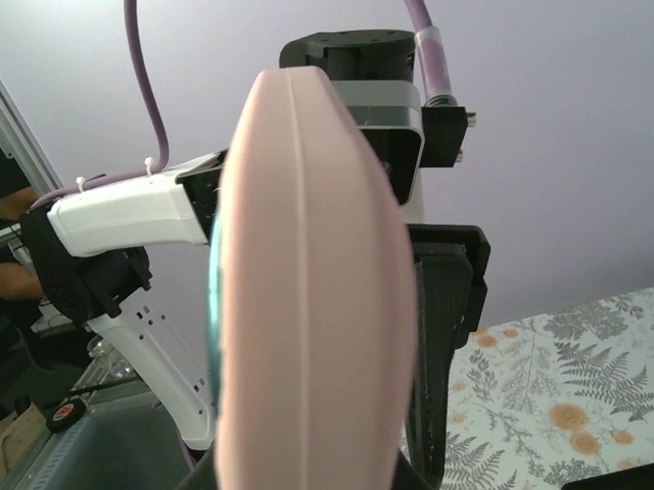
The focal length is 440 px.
(1) is the spot at (84, 429) further away than 80 inches from cam
Answer yes or no.
Solution: No
(2) Estimate the distance between the camera and the spot at (326, 375). Measure in inches.
Solution: 2.5
(3) How far into the scene is the spot at (150, 130), counting from the camera? Measure in inches.
Solution: 26.7
(4) How far off is the spot at (419, 242) from whoever took this picture? Measure in inches.
Solution: 7.6
(5) Depth reading at the spot at (547, 158)? Measure in inches.
Solution: 27.0
(6) Find the distance between the spot at (79, 439) and the camera. Measure in inches.
Solution: 31.7
(7) dist the spot at (419, 242) to the spot at (84, 429)? Measure in inches.
Solution: 35.3
